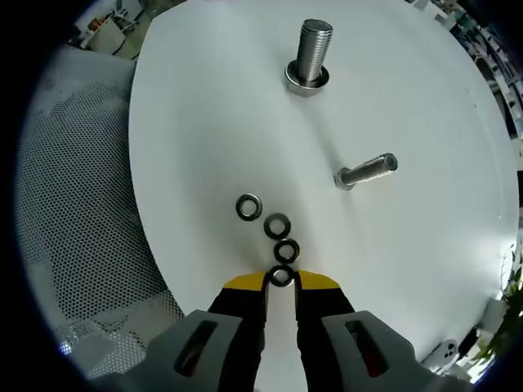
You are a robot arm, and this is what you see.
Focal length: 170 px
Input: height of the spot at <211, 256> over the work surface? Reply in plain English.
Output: It's 0 mm up.
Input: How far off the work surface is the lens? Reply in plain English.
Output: The camera is at 127 mm.
